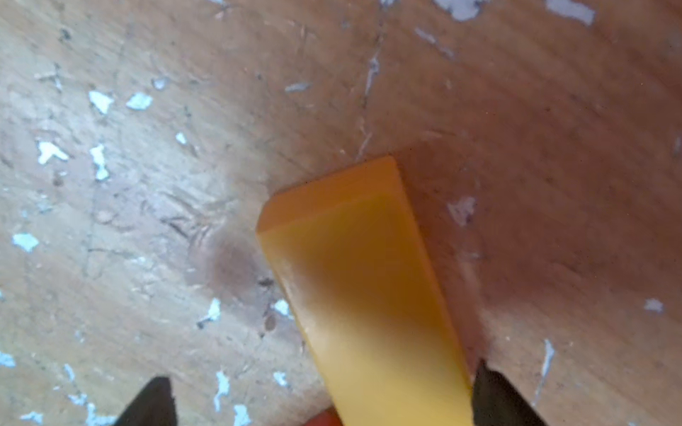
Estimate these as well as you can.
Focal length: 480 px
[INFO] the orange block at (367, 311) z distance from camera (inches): 4
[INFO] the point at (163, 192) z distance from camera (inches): 4
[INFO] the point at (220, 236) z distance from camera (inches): 4
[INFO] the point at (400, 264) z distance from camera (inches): 4
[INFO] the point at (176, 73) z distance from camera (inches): 4
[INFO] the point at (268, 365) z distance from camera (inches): 5
